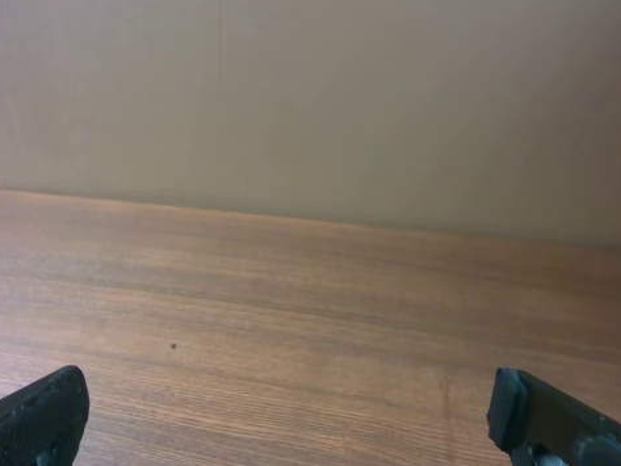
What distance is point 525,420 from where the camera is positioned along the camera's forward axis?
0.09 m

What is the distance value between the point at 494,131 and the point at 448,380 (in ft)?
1.18

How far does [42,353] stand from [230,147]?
37.1 cm

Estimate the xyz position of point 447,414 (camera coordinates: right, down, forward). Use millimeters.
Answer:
(104, 138, 327)

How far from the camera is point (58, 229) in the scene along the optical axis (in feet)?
1.88

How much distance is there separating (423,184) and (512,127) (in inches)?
5.28

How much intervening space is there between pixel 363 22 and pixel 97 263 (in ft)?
1.44

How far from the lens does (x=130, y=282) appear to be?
46.4cm

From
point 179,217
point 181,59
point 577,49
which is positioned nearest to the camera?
point 577,49

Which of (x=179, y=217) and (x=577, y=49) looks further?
(x=179, y=217)

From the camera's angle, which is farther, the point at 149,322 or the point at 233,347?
the point at 149,322

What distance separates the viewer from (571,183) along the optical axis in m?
0.59

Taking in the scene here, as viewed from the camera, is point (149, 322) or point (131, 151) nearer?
point (149, 322)

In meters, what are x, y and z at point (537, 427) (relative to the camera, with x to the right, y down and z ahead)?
(0.043, 0.037, 0.082)

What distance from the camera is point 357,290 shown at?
1.551 feet

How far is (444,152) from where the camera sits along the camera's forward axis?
591 mm

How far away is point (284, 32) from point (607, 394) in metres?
0.52

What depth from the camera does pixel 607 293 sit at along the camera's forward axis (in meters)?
0.50

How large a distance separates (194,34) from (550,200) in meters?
0.54

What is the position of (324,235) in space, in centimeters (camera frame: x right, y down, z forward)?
(2.0, 0.4, 59.6)

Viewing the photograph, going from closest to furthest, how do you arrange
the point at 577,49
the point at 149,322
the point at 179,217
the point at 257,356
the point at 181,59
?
1. the point at 257,356
2. the point at 149,322
3. the point at 577,49
4. the point at 181,59
5. the point at 179,217

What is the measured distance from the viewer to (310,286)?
476mm

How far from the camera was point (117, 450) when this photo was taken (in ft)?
0.92
